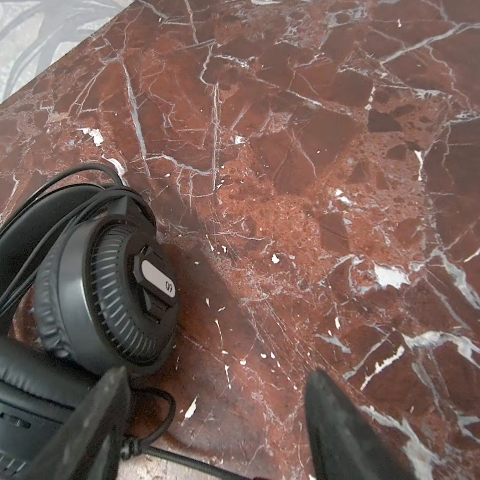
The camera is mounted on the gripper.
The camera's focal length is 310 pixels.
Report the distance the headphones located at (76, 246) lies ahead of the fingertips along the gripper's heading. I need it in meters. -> 0.089m
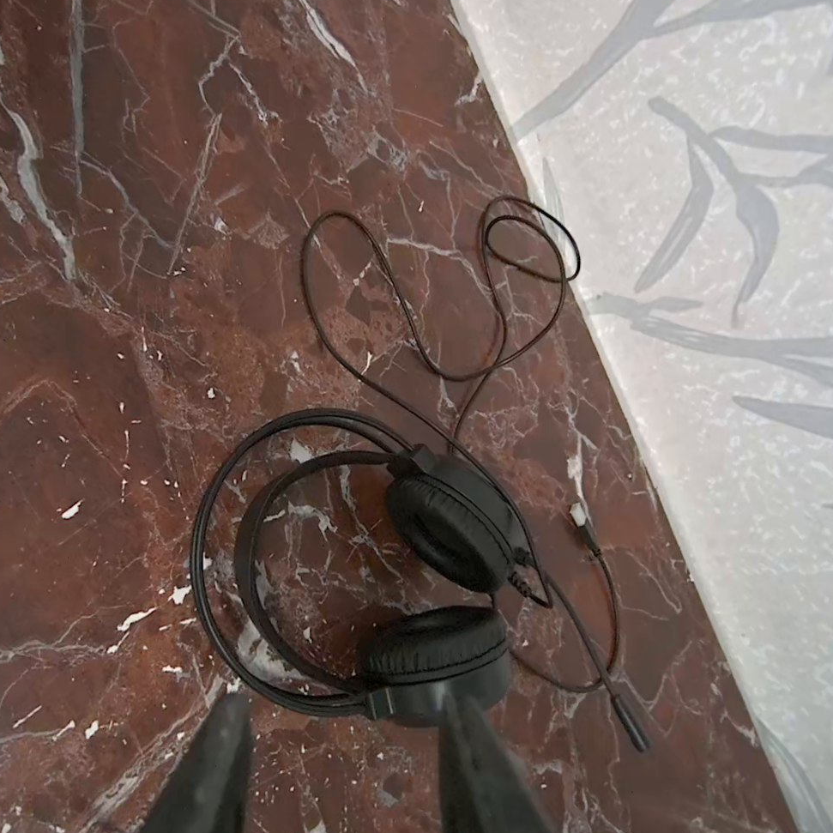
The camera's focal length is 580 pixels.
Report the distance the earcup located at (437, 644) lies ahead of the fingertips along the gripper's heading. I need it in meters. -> 0.188m
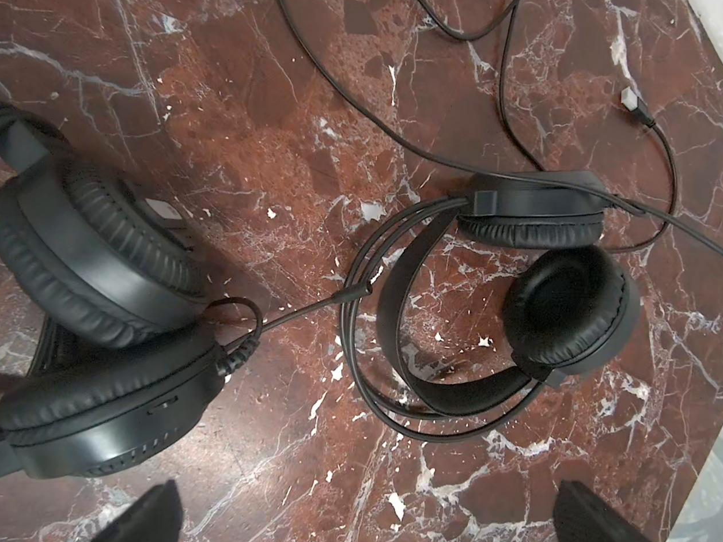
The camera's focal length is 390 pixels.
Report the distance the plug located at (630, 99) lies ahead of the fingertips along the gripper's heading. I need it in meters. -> 0.348m
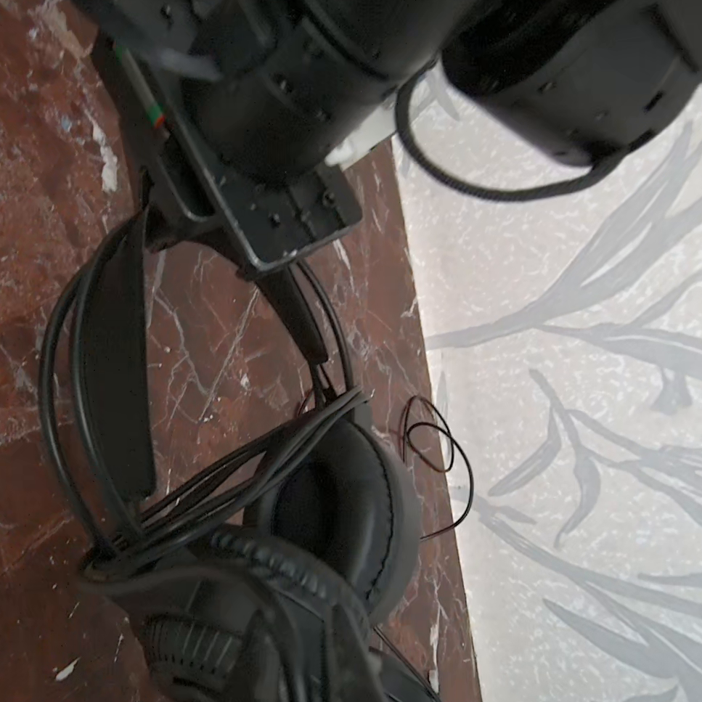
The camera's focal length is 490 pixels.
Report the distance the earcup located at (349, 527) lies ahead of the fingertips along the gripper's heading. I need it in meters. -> 0.101m
